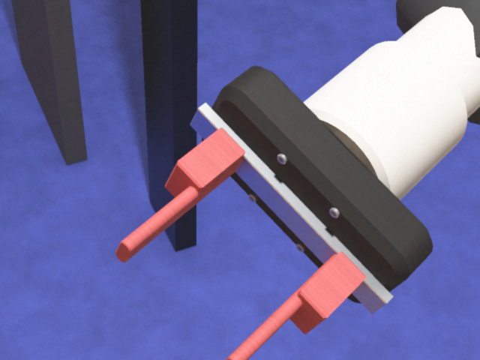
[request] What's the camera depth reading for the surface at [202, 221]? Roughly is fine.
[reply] ~5 ft.
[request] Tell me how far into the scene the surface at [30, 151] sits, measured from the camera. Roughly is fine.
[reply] ~6 ft.
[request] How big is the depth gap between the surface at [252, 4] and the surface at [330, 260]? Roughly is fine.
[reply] ~6 ft.
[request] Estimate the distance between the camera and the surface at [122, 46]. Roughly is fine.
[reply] ~7 ft.
